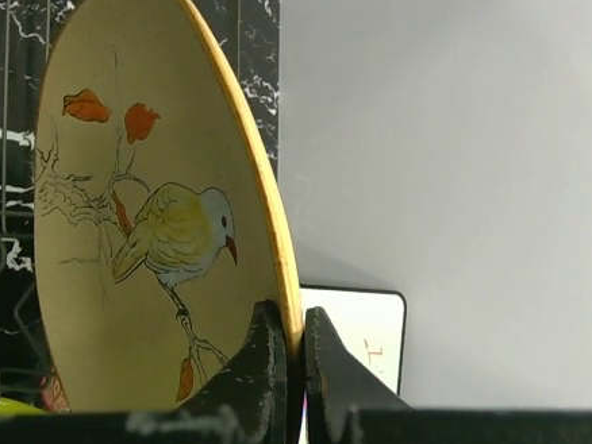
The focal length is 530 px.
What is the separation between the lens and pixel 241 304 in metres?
0.156

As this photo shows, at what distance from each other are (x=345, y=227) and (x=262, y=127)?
0.184 m

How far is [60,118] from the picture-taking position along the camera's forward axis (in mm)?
218

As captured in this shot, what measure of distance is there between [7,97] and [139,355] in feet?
0.791

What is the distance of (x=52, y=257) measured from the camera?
235mm

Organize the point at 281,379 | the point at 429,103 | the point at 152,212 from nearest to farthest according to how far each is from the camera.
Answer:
the point at 281,379 → the point at 152,212 → the point at 429,103

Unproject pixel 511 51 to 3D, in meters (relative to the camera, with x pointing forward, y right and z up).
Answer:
(0.685, 0.279, 0.220)

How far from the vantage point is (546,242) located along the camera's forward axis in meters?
0.669

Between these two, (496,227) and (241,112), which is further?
(496,227)

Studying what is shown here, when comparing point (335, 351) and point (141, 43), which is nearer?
point (335, 351)

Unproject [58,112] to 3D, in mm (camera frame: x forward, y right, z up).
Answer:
(218, -97, 44)

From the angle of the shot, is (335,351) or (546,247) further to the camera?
(546,247)

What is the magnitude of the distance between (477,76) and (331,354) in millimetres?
681

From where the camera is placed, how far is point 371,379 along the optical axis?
0.088 metres

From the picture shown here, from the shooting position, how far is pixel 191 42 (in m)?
0.154

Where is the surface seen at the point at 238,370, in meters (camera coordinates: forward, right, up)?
(0.092, -0.010, -0.026)

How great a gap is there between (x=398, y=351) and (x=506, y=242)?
0.675 ft

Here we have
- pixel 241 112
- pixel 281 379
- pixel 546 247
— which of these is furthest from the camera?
pixel 546 247

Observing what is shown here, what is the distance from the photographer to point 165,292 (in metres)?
0.185

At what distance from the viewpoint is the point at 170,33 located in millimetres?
161

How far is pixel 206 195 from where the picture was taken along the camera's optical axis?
6.52 inches

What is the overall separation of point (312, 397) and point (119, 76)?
0.146 metres
